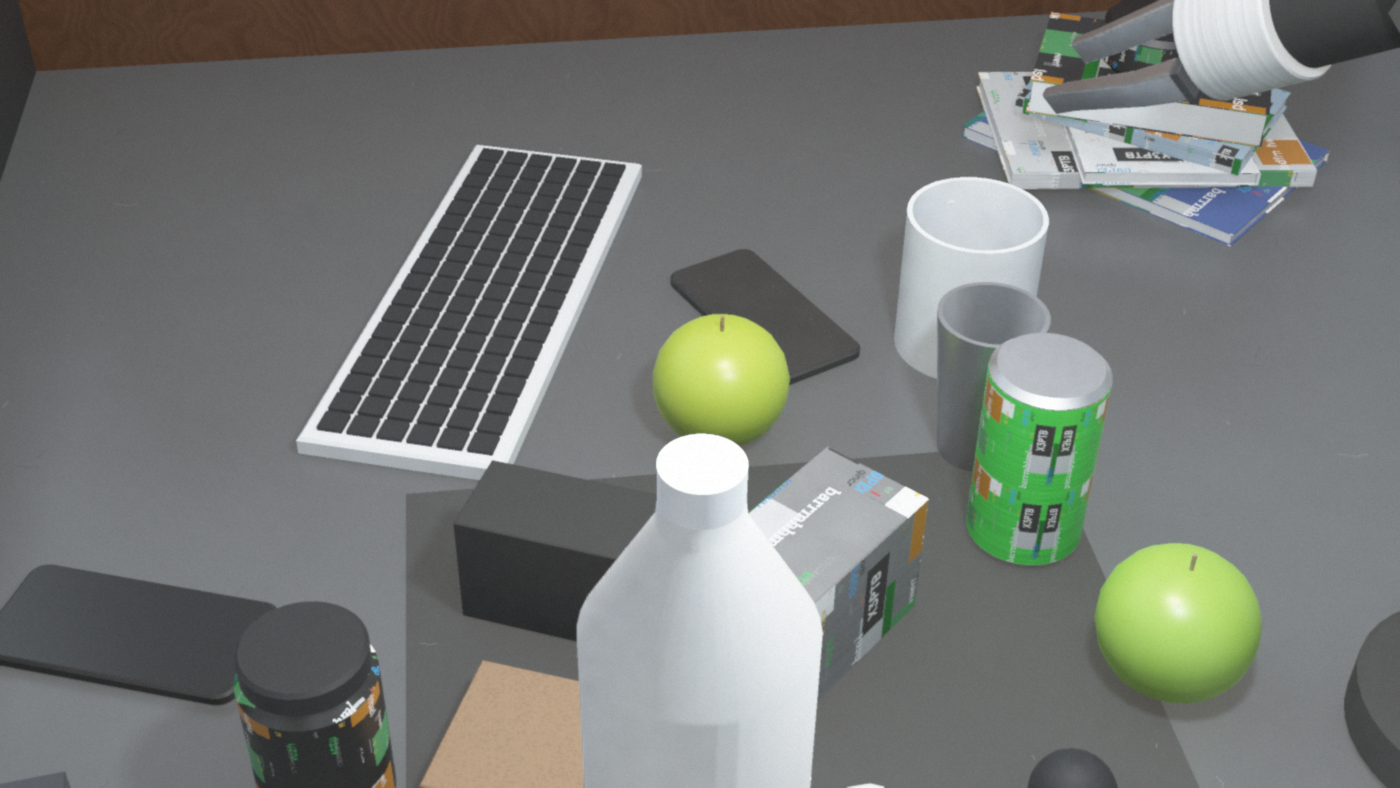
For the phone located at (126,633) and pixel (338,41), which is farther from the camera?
Pixel (338,41) is further.
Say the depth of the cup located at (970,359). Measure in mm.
It's about 980mm away.
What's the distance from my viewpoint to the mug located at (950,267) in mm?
Estimated at 1058mm.
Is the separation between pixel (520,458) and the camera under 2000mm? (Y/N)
Y
